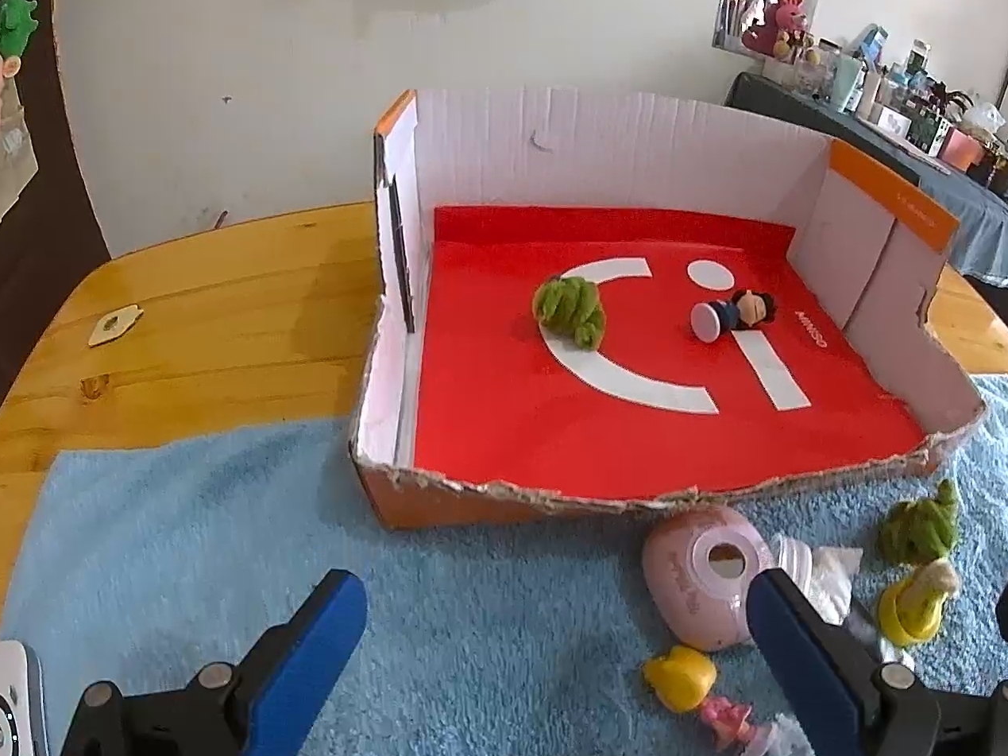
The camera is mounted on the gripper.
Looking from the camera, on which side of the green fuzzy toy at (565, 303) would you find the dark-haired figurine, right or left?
right
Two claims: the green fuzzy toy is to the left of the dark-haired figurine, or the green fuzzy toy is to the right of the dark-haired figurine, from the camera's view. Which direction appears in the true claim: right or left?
left
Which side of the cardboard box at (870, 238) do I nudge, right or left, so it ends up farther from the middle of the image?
left
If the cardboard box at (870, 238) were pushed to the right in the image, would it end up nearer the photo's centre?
no
